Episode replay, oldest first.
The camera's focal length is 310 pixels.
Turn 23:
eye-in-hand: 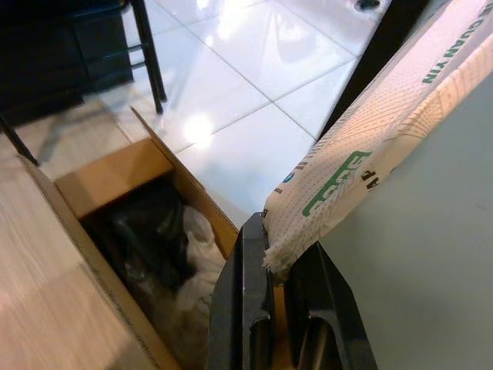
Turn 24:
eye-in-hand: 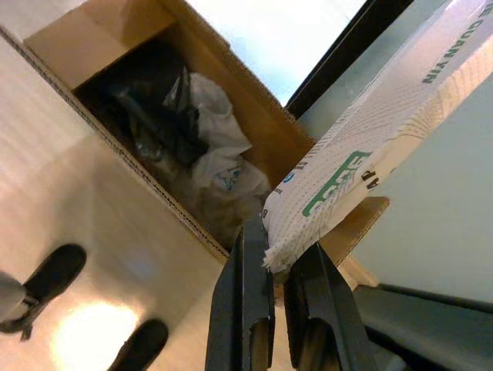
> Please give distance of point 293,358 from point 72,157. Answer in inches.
27.6in
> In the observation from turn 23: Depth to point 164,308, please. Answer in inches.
21.0in
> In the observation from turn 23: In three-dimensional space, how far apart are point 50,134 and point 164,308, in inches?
25.8in
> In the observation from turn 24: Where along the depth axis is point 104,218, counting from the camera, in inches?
25.8in
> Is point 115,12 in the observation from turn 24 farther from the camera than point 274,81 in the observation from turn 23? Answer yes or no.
no
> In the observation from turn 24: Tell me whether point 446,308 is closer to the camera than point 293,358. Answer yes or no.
no
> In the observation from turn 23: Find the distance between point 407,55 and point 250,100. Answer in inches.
38.6in
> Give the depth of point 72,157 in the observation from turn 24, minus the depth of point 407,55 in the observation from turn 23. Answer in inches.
21.4in
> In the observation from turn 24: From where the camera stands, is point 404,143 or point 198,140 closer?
point 404,143
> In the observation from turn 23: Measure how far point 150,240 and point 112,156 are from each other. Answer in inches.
6.3in
